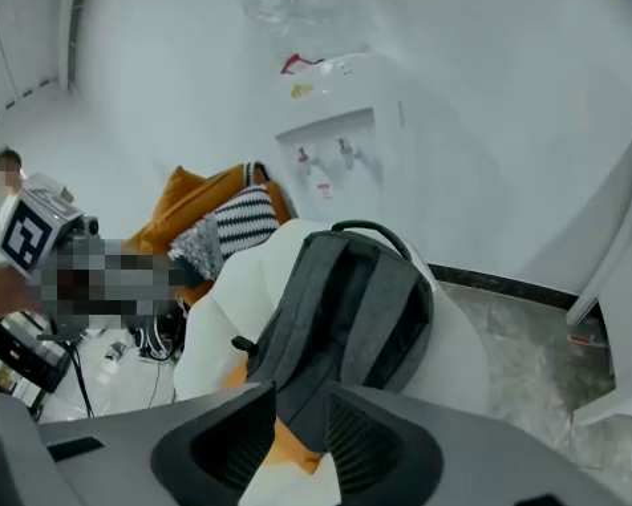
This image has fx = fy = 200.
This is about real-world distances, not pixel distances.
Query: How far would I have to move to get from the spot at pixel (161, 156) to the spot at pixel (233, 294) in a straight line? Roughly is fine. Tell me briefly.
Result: 59 in or so.
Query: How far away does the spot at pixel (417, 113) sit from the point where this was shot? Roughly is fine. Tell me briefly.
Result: About 20 in from the camera.
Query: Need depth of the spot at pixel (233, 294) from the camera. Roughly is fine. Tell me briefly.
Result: 25 in.
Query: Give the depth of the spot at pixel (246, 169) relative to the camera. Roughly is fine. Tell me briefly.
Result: Its depth is about 36 in.
